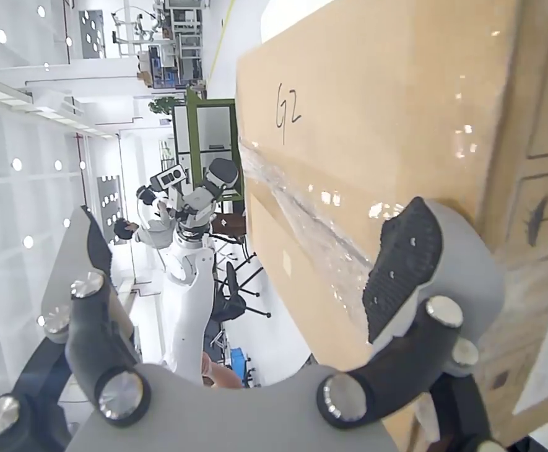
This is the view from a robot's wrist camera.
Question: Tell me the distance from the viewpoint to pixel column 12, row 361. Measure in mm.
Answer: 4814 mm, roughly.

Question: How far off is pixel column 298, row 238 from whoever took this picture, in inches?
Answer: Pixel column 298, row 238 sits about 8.9 in away.

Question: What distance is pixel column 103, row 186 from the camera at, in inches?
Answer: I'd estimate 250.7 in.

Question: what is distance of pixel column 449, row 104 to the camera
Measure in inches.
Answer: 3.3 in or so.

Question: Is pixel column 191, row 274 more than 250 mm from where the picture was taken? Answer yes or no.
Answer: Yes

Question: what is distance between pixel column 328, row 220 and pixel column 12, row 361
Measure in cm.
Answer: Approximately 697.7 cm.

